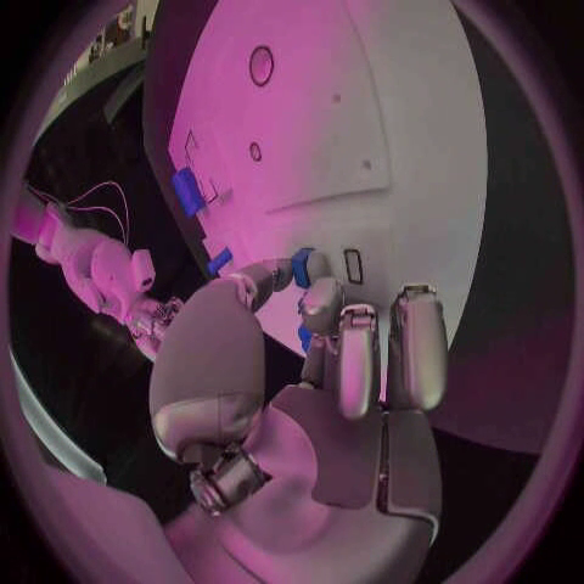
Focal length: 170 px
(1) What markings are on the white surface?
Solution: Dark outlined shapes
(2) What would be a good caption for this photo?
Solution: Robot hand working at a table
(3) Distance of the small blue peg at pixel (x=302, y=267) from the lens? Use cm. Format: JSON
Solution: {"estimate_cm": 12.6}
(4) What's the range from the camera to the point at (x=347, y=141)? Use cm. Format: JSON
Solution: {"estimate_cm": 7.1}
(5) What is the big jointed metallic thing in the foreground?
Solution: A robot hand
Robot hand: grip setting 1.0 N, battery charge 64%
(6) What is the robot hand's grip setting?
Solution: The robot hand's grip setting is 1.0 N.
